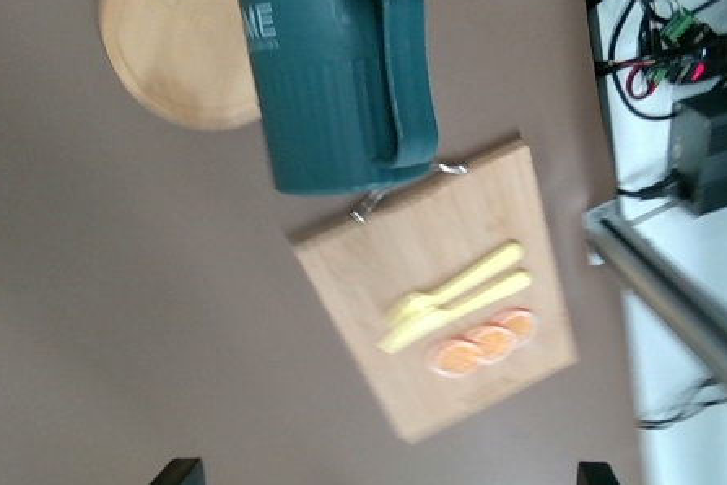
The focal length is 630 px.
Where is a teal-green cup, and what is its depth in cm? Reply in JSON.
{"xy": [335, 33], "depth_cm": 23.5}
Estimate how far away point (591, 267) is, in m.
0.730
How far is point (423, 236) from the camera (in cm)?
60.9
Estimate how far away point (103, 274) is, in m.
0.537
